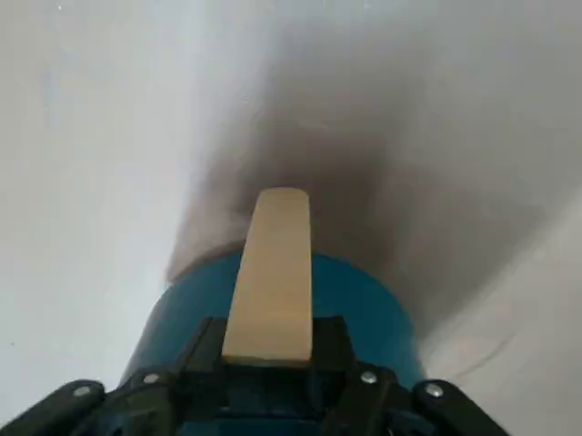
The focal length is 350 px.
- the spot at column 265, row 138 camera distance: 0.22 m
- depth of the spot at column 115, row 370: 0.36 m
- front-most of the spot at column 424, row 298, the spot at column 75, row 80: The spot at column 75, row 80
